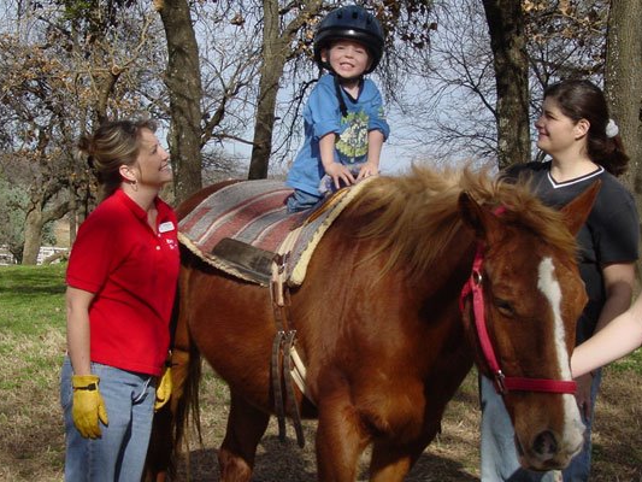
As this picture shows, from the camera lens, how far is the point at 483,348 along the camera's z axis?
2.52 m

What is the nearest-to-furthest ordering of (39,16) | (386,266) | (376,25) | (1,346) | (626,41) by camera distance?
(386,266) → (376,25) → (626,41) → (1,346) → (39,16)

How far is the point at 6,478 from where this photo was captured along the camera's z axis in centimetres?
483

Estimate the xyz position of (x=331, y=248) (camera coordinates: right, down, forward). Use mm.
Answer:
(44, 32, 3343)

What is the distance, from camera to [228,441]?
447cm

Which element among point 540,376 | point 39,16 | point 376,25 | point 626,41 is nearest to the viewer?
point 540,376

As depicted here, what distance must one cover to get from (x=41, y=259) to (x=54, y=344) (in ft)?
105

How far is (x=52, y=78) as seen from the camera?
18.1 meters

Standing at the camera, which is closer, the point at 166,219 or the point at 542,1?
the point at 166,219

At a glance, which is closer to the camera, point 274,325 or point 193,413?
point 274,325

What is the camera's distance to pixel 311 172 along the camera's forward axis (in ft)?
13.1

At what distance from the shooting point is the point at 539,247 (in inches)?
96.7

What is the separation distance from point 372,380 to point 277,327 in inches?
23.9

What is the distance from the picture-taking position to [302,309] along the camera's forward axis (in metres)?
3.33

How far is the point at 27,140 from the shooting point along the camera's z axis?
78.7 feet

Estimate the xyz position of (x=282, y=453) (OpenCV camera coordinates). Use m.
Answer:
(-0.27, 1.47, 5.61)

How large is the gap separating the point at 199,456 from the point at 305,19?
31.8ft

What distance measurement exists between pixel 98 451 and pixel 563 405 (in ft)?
5.47

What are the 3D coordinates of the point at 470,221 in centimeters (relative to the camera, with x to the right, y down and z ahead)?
(47, -6, 257)

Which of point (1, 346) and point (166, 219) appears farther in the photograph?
point (1, 346)

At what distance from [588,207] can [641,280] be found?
6.78 meters

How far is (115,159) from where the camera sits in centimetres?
318

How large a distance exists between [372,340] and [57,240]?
1958 inches
